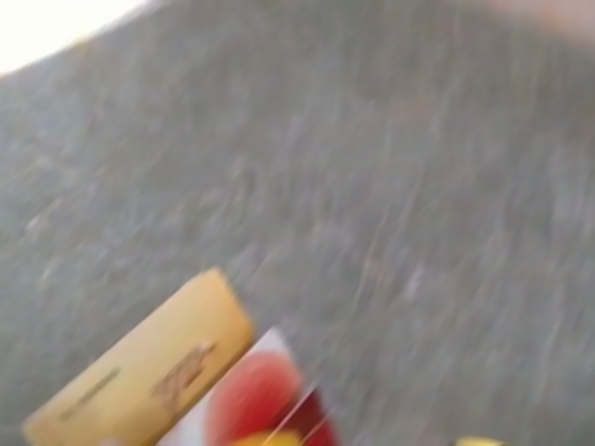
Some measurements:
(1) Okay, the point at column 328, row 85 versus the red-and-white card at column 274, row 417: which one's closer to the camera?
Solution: red-and-white card at column 274, row 417
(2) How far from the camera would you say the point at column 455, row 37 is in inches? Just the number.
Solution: 25.0
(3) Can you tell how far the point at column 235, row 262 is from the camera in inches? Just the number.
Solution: 17.0
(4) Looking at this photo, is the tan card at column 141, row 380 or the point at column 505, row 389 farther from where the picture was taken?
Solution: point at column 505, row 389
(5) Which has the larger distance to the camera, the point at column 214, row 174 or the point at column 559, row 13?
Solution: point at column 559, row 13
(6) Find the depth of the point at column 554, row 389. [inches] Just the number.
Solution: 14.5
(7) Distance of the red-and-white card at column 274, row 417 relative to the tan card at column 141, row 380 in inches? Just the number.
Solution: 2.3
